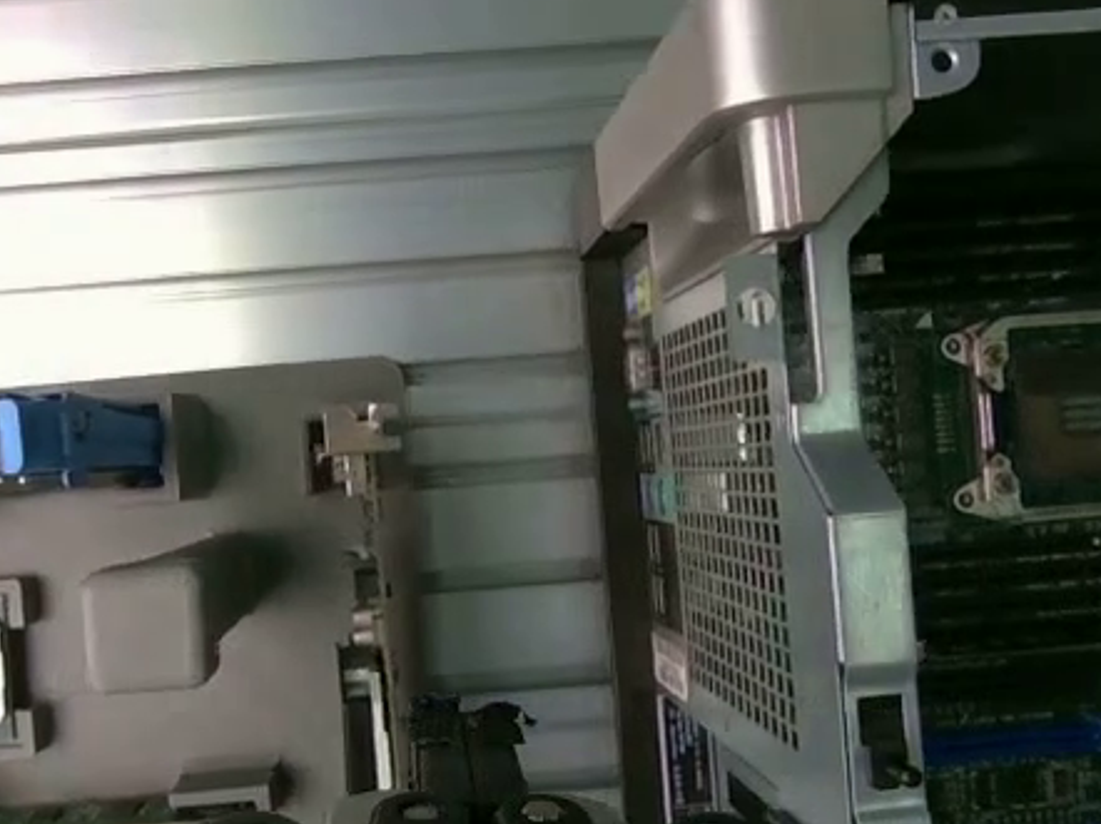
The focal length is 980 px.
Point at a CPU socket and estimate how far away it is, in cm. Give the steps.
Position in the image: (1087, 397)
Edge pixels: (1071, 314), (1083, 516)
Size in the image = √((1083 − 1071)² + (516 − 314)²) = 202 px
Real size ≈ 7.5 cm
Distance = focal length × real size / size in the image = 980 × 7.5 / 202 = 36.4 cm
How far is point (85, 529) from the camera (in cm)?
36.7
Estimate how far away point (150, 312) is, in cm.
37.6
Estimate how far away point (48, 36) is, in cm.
37.8
